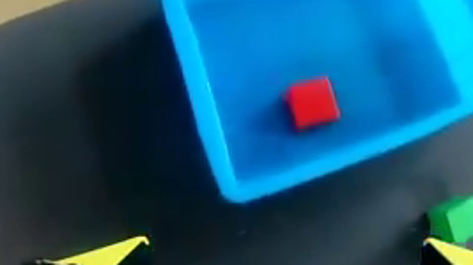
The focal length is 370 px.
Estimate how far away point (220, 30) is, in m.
0.277
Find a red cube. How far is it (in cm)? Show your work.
Location: (314, 103)
Edge pixels: (287, 112), (336, 95)
Size in pixels = sqrt((336 - 287)**2 + (112 - 95)**2) = 52 px
True size ~ 3.5 cm
Depth = focal length * true size / size in pixels = 370 * 3.5 / 52 = 24.9 cm
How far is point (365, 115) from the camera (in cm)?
28.2
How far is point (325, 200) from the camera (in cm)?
26.7
